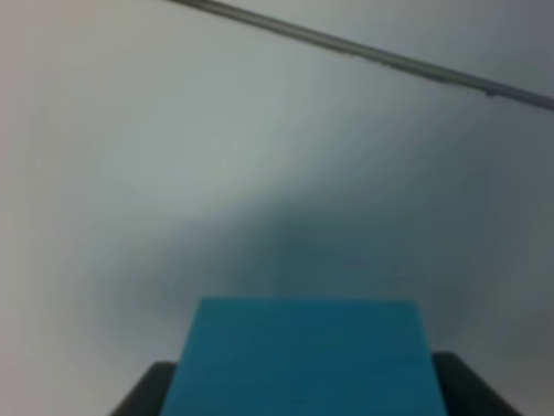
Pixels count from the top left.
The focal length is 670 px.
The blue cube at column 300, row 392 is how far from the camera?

Around 99 millimeters.

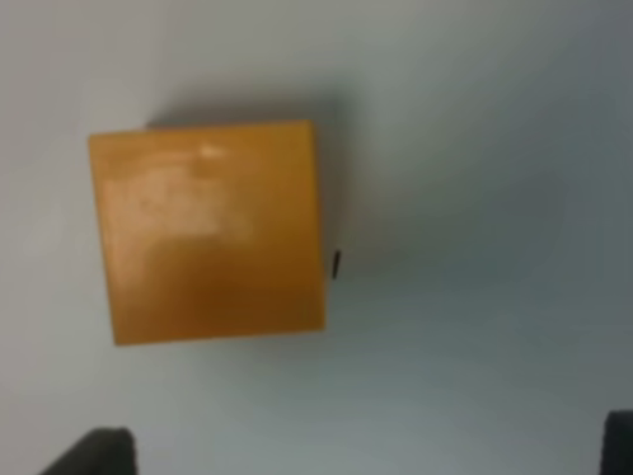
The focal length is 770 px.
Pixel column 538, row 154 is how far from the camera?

Around 183 millimeters.

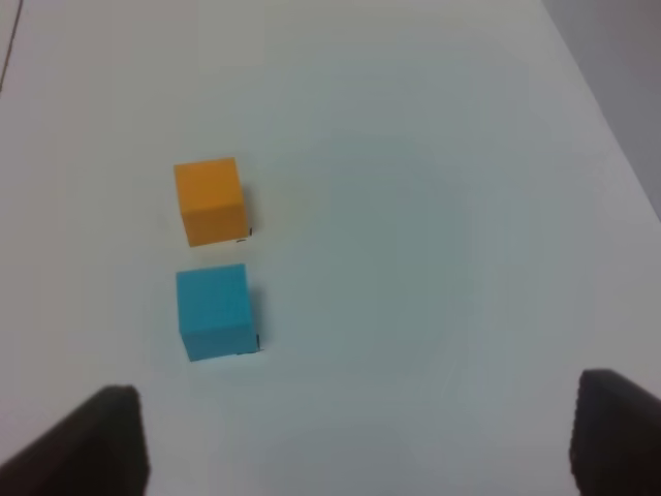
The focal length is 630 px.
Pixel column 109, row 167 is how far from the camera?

Around 465 millimeters.

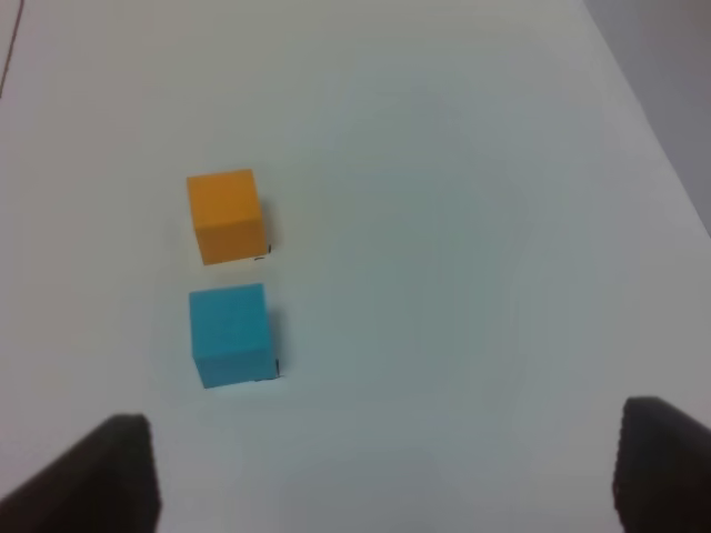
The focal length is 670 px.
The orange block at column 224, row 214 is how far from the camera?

Around 402 millimeters.

